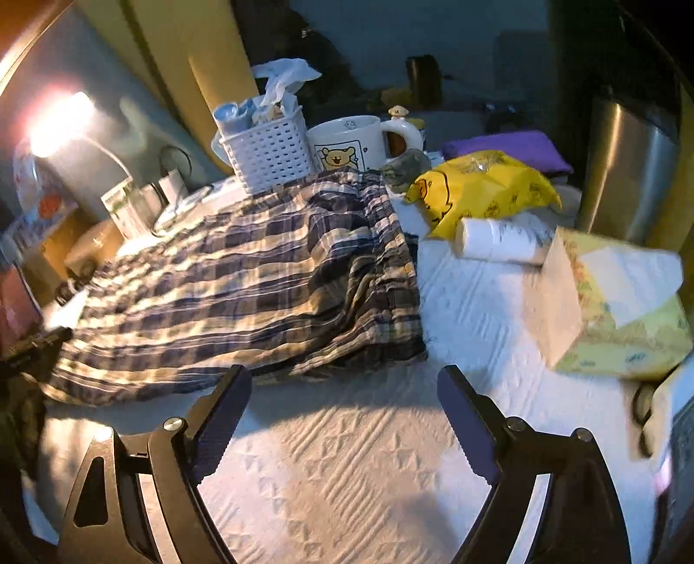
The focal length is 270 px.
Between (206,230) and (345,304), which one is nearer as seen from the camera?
(345,304)

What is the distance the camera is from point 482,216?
0.656 feet

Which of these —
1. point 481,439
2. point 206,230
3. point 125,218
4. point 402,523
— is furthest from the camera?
point 125,218

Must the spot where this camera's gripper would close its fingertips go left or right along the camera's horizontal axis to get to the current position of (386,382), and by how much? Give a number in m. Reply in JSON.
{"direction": "right", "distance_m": 0.025}

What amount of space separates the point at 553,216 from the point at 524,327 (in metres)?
0.149

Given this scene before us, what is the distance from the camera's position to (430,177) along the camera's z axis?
22.3 centimetres

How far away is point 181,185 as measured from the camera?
0.384m

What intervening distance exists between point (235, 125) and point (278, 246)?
16.9 centimetres

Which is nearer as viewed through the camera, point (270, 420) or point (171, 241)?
point (270, 420)

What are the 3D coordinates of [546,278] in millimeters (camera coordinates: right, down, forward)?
(153, -13, 162)

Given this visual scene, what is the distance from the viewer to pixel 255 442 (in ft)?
0.485

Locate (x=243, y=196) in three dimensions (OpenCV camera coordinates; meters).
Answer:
(-0.159, -0.156, 0.380)

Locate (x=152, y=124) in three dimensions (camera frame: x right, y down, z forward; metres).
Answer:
(-0.297, -0.263, 0.268)

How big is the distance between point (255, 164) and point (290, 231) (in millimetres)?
129

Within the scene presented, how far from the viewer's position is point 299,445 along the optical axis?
143 millimetres

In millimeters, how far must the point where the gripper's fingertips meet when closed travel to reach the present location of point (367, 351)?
23

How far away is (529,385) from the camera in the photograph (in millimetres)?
133

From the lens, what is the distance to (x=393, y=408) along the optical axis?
14.9cm

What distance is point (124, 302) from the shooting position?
255mm

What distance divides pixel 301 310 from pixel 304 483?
115 mm

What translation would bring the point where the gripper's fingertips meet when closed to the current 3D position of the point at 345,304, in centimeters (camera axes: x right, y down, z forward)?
(-0.1, -3.1, 4.1)

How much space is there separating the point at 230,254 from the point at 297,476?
0.657ft

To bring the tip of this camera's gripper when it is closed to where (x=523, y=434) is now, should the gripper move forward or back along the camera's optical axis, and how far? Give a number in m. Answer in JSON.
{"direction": "back", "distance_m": 0.070}

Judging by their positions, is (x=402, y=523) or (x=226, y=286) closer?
(x=402, y=523)

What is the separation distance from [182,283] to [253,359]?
13.6cm

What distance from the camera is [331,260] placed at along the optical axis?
0.183 meters

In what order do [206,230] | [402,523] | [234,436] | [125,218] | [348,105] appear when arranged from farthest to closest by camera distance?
[348,105] > [125,218] > [206,230] > [234,436] > [402,523]
